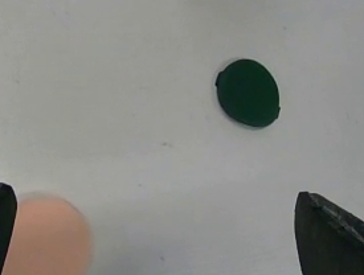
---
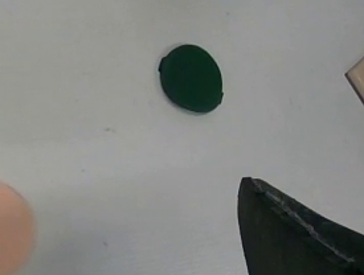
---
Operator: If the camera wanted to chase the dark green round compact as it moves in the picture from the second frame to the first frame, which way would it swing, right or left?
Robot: right
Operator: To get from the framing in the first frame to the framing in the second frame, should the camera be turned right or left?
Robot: right
